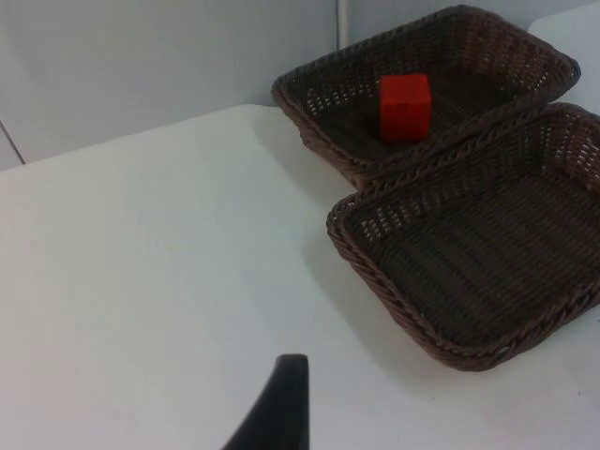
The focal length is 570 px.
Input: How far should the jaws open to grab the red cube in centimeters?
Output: 5.1
